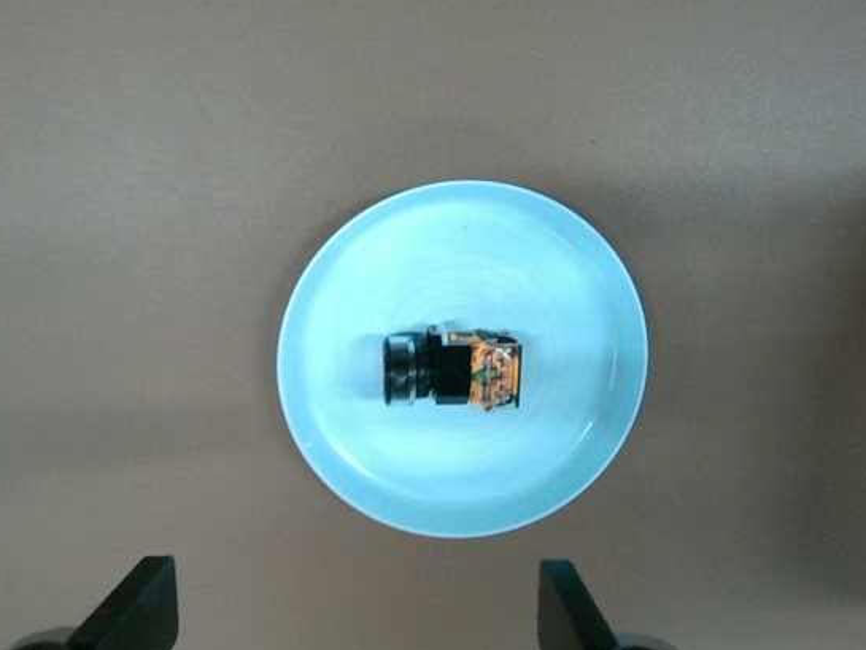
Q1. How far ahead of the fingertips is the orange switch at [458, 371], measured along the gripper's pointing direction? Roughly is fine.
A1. 0.14 m

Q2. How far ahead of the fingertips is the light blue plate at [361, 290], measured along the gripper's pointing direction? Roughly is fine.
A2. 0.16 m

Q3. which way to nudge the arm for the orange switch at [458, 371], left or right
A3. right

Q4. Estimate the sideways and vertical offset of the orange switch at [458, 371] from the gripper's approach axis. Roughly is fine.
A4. 0.04 m to the right, 0.04 m up

